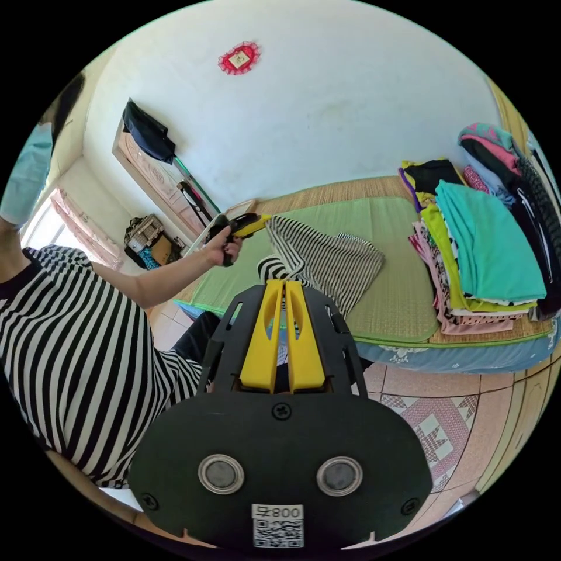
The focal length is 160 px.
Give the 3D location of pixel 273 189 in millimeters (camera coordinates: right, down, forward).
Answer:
(-55, -735, 1134)

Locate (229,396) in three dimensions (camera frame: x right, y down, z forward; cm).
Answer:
(-1.8, 3.9, 4.8)

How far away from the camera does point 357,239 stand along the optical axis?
589mm

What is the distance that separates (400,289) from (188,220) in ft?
7.735

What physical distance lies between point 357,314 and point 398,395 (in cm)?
62.8

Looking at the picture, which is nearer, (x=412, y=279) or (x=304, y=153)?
(x=412, y=279)

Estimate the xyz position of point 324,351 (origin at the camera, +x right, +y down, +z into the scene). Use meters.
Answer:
(0.020, 0.030, 0.070)

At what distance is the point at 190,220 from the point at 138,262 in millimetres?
1337

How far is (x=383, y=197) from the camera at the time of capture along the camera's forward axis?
0.663 meters

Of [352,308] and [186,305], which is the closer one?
[352,308]

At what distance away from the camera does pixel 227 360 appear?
65mm

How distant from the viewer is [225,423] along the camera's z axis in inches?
1.56

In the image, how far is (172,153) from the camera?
38.21 inches

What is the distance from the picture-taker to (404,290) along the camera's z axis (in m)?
0.401

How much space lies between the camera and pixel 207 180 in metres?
1.220

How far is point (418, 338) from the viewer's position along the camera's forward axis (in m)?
0.313

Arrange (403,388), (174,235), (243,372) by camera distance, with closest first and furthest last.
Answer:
(243,372)
(403,388)
(174,235)

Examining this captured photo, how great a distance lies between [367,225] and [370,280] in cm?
29.5

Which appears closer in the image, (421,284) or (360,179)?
(421,284)

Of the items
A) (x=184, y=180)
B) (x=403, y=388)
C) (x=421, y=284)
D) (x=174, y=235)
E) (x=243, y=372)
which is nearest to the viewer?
(x=243, y=372)

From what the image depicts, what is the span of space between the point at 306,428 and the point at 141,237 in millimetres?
2738

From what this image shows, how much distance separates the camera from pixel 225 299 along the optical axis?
2.449ft

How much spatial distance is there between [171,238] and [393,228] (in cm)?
288.7
